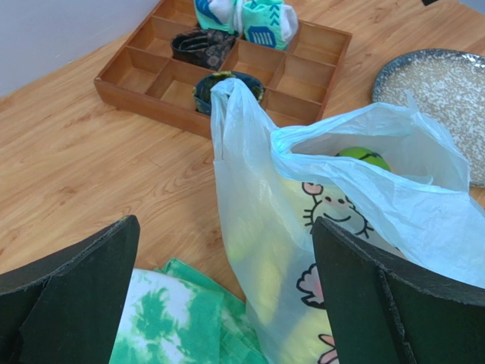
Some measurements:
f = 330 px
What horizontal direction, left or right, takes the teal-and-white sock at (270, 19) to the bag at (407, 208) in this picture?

Right.

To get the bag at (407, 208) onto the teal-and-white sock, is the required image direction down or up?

Up.

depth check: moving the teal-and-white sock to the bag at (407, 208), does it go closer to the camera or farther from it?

Closer.

